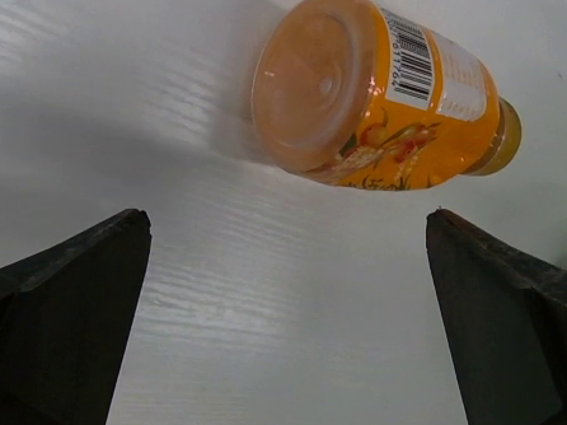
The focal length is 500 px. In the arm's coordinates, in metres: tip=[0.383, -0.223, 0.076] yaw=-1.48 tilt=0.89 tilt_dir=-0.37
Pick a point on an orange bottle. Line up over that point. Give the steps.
Orange bottle: pixel (374, 94)
Going straight down, the gripper lands at: (222, 190)
Gap right in the image ≈ 0.021 m
Gap up in the image ≈ 0.037 m
Image right, in the arm's axes = (cos(yaw), sin(yaw)) = (cos(-1.48), sin(-1.48)) = (0.091, -0.996)
Image up, in the arm's axes = (-sin(yaw), cos(yaw)) = (0.996, 0.091)
Move = gap right × image right + gap up × image up = 0.021 × (0.091, -0.996) + 0.037 × (0.996, 0.091) = (0.039, -0.018) m
New position = tip + move = (0.383, -0.223) + (0.039, -0.018) = (0.422, -0.241) m
Length of the move = √(0.039² + (-0.018)²) = 0.043 m
Lined up already (within 0.02 m)? 0.043 ≥ 0.02, so no
